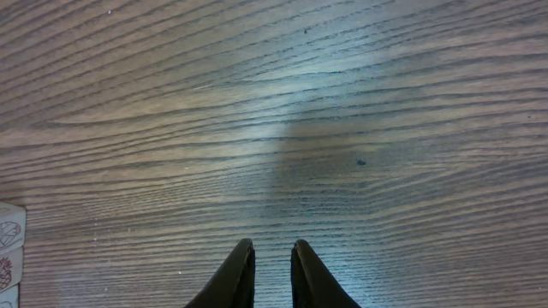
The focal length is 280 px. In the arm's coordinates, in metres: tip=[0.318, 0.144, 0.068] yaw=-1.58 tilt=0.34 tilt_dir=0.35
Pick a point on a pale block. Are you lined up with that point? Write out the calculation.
Pale block: pixel (14, 268)
Going straight down, the gripper lands at: (287, 196)
Gap right in the image ≈ -0.197 m
Gap up in the image ≈ -0.062 m
Image right, in the arm's axes = (cos(yaw), sin(yaw)) = (cos(-1.58), sin(-1.58)) = (-0.009, -1.000)
Image up, in the arm's axes = (-sin(yaw), cos(yaw)) = (1.000, -0.009)
Move = gap right · image right + gap up · image up = -0.197 · (-0.009, -1.000) + (-0.062) · (1.000, -0.009) = (-0.060, 0.198) m
Goal = tip + move = (0.318, 0.144) + (-0.060, 0.198) = (0.258, 0.342) m
Distance to move = √((-0.060)² + 0.198²) = 0.207 m
Lined up (within 0.02 m)? 0.207 ≥ 0.02, so no
